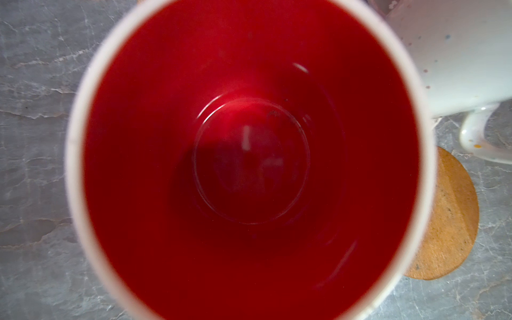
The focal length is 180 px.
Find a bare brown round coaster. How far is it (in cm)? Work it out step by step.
Position in the image: (452, 229)
Endpoints: (434, 278), (463, 167)
Span in pixels = sqrt((463 - 434)^2 + (278 - 167)^2) = 115 px
Real span: about 9.5 cm
Distance from the camera = focal length * real span / span in pixels = 180 * 9.5 / 115 = 14.9 cm
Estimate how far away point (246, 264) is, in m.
0.074
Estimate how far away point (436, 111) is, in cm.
12.6
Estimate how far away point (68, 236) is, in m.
0.142
